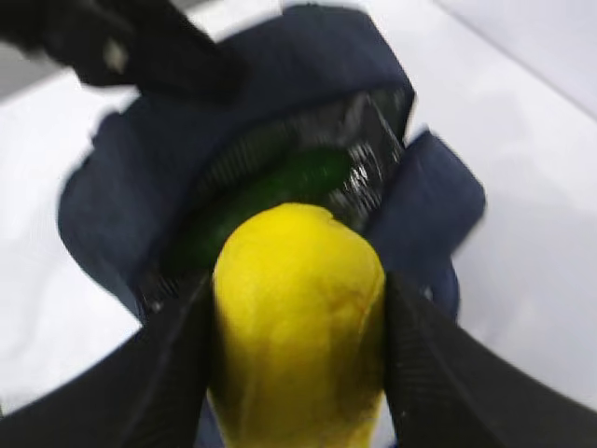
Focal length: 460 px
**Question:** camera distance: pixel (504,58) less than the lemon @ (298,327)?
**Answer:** No

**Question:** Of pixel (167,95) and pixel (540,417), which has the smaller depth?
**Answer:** Pixel (540,417)

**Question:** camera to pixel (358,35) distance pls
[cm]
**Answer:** 24.9 centimetres

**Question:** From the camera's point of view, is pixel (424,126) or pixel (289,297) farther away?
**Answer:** Pixel (424,126)

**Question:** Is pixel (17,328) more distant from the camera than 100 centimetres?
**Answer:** No

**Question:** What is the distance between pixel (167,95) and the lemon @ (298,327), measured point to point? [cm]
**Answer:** 17.5 centimetres

